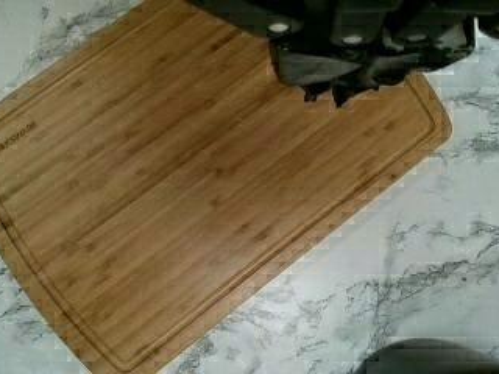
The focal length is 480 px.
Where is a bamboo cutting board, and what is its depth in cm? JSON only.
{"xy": [178, 179], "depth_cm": 45.1}
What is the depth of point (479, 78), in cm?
48.6
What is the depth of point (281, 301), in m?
0.449
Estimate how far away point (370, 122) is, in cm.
46.0
